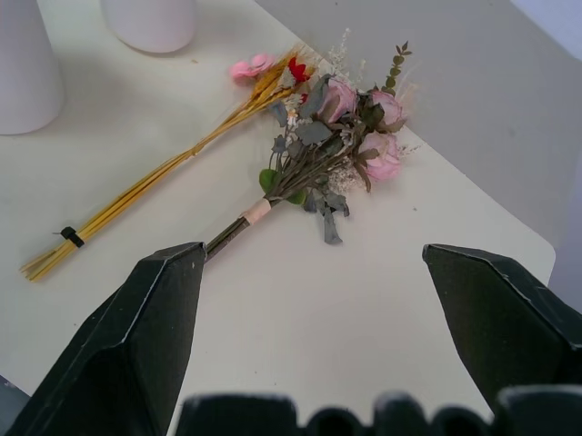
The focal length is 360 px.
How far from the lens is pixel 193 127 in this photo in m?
0.334

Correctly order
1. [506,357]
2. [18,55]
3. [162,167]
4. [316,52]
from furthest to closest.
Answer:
1. [316,52]
2. [162,167]
3. [18,55]
4. [506,357]

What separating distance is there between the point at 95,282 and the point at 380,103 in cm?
28.5

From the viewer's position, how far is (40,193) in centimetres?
26.3

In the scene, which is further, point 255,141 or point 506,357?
point 255,141

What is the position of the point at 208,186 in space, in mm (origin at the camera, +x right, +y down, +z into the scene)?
(-69, -28, 319)

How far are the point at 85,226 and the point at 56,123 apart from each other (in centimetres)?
9.4

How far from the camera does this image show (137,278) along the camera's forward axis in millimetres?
71

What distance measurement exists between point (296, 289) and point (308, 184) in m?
0.100

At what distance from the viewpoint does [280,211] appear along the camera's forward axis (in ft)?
1.109

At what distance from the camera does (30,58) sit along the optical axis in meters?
0.236

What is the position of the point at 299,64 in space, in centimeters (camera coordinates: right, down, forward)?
(1.5, -17.1, 39.8)

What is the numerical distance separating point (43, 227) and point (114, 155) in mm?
78

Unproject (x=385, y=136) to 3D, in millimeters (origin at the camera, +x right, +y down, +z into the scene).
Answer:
(97, -79, 350)

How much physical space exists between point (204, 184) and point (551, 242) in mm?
459

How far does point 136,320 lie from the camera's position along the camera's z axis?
6.2 cm

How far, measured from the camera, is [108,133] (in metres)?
0.301

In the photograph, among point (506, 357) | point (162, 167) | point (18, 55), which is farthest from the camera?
point (162, 167)

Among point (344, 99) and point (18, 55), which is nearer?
point (18, 55)

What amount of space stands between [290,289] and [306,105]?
0.168 metres

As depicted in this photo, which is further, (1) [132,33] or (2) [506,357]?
(1) [132,33]

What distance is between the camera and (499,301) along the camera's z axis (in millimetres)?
72

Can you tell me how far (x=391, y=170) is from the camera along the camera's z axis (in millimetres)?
371
